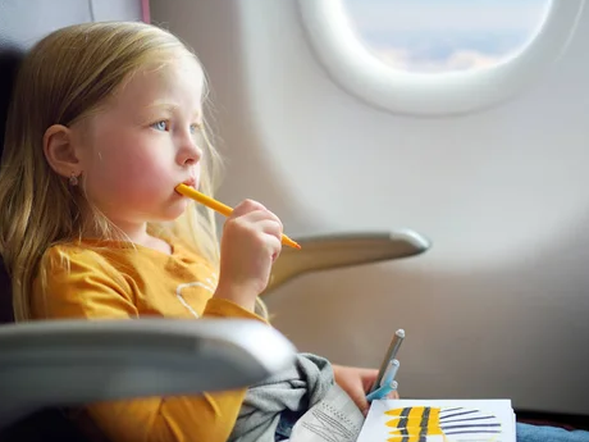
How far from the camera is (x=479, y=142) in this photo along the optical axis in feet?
5.09

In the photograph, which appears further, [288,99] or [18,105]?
[288,99]

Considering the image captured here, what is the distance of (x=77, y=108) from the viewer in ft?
3.49

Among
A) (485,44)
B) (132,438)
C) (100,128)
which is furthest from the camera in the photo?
(485,44)

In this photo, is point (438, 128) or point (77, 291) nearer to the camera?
point (77, 291)

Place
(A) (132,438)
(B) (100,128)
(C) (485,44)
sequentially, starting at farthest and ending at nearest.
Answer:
(C) (485,44), (B) (100,128), (A) (132,438)

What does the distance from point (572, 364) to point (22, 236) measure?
106 centimetres

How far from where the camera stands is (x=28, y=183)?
1.04 m

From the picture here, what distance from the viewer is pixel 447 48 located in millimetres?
1575

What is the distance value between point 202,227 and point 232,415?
564 mm

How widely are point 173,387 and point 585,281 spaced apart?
108 cm

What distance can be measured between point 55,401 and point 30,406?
1.6 inches

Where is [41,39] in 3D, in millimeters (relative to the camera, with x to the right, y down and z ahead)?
(-329, -237, 1093)

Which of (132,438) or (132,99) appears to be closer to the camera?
(132,438)

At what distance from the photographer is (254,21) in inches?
62.2

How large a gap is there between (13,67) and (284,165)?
68cm

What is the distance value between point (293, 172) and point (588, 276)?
57cm

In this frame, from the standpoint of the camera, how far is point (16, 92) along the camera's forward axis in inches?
40.4

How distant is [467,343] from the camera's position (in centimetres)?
164

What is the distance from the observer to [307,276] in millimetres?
1669

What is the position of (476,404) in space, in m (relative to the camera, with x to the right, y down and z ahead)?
(0.23, 0.23, 1.10)

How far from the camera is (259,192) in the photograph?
1638 millimetres

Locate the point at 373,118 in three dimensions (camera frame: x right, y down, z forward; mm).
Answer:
(146, -191, 1582)
